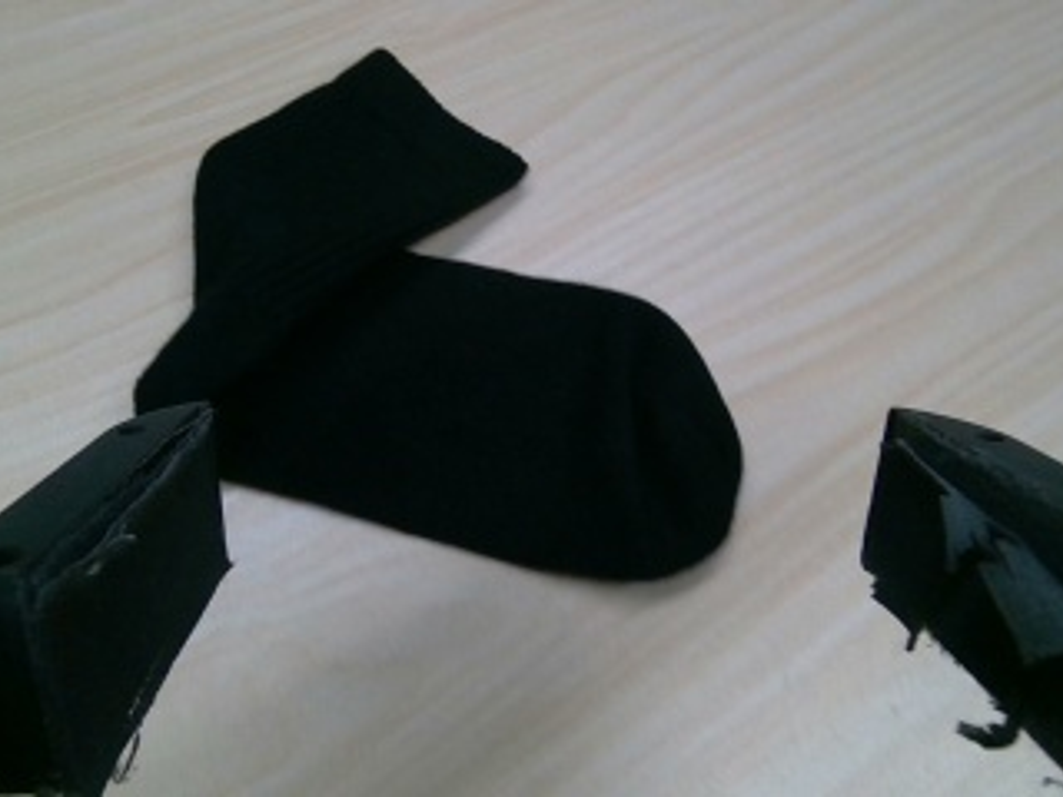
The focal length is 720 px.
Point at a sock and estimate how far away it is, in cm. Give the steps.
Pixel: (470, 403)
Endpoints: (198, 234), (714, 387)
Size in pixels = sqrt((714 - 198)^2 + (387 - 234)^2) = 538 px
Actual size: about 15.1 cm
Depth = focal length * actual size / size in pixels = 720 * 15.1 / 538 = 20.2 cm
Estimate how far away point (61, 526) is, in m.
0.065
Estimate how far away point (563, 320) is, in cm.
20.3
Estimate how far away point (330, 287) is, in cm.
19.2
